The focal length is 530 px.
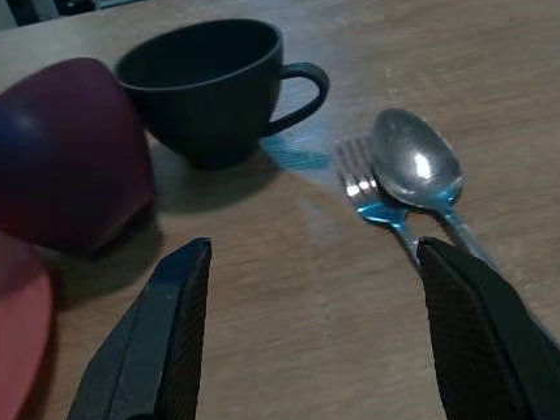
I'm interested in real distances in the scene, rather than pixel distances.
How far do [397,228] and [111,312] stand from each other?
122mm

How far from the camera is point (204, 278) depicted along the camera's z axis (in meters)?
0.100

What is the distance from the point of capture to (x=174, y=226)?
0.839ft

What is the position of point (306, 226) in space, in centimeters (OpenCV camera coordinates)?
(1.1, 0.7, 23.9)

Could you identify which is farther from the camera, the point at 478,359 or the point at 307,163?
the point at 307,163

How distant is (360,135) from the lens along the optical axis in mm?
292

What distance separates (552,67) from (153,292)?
0.309 meters

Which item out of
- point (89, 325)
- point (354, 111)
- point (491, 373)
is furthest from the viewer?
point (354, 111)

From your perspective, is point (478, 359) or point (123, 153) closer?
point (478, 359)

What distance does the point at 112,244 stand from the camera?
0.825 feet

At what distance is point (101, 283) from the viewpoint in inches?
9.10

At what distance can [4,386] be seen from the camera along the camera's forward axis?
0.606ft

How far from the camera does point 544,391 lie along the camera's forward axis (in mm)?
69

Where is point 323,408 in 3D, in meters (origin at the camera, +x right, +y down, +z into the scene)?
(0.013, 0.062, 0.169)

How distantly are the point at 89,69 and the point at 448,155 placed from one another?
16.7 cm

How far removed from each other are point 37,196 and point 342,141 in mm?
156

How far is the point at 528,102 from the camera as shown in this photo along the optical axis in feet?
0.949

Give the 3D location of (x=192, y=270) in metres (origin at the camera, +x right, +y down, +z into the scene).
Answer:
(-0.015, 0.010, 0.090)

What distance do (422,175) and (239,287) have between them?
96 mm

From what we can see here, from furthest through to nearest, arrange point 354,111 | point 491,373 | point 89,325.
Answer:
point 354,111, point 89,325, point 491,373

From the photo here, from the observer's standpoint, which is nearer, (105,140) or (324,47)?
(105,140)

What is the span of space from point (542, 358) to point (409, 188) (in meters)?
0.170

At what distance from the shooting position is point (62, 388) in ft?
0.627
